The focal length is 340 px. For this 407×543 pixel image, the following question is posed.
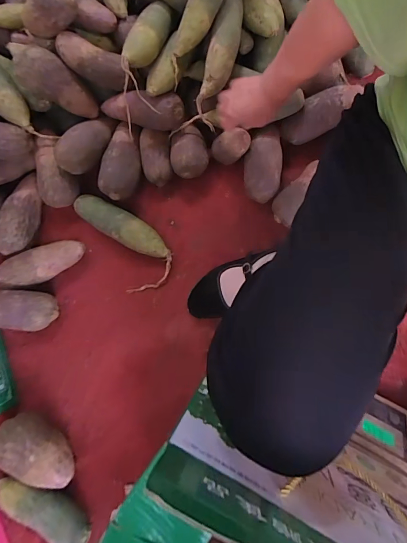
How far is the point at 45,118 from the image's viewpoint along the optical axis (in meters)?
0.705

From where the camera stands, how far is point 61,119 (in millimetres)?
720

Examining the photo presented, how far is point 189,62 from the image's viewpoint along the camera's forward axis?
0.604 m

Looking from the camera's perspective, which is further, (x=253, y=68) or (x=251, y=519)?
(x=253, y=68)

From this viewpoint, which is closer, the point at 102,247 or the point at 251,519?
the point at 251,519

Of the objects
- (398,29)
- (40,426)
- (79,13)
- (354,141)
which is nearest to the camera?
(398,29)

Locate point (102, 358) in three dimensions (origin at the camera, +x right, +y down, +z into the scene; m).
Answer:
(-0.185, 0.145, 0.751)

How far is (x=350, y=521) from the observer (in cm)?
36.5

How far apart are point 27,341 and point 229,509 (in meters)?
0.592

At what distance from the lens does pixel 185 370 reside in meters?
0.719

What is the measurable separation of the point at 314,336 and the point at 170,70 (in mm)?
519

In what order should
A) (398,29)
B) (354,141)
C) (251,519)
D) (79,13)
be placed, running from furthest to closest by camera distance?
(79,13) > (354,141) > (251,519) > (398,29)

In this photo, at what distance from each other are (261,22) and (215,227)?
41.7cm

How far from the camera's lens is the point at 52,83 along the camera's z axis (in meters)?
0.601

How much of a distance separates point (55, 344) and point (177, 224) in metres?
0.319

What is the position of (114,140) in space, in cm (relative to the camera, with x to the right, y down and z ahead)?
(-17.8, -27.4, 67.2)

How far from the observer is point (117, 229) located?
683mm

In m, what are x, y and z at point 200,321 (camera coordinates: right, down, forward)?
(0.001, 0.079, 0.703)

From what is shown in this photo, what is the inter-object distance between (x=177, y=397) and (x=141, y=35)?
2.176 feet

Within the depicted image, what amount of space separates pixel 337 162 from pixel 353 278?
0.418 ft

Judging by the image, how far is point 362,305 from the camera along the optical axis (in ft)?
1.057

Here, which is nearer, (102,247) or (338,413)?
(338,413)

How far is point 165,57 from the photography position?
0.555 metres
